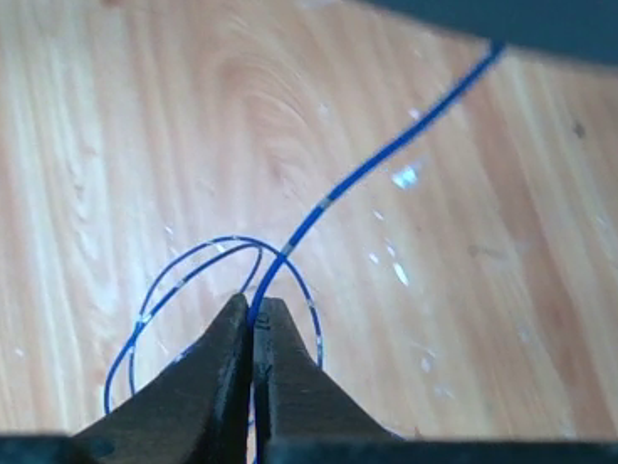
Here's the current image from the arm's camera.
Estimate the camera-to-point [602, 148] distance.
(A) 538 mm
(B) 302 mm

B

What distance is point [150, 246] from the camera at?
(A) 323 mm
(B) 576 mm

A

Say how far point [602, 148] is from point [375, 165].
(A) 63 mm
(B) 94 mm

B

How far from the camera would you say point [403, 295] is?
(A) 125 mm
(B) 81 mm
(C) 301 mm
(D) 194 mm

C

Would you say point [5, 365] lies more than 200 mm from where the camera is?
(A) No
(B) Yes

B

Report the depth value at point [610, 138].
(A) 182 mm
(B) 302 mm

B

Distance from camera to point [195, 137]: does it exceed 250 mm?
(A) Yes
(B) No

A

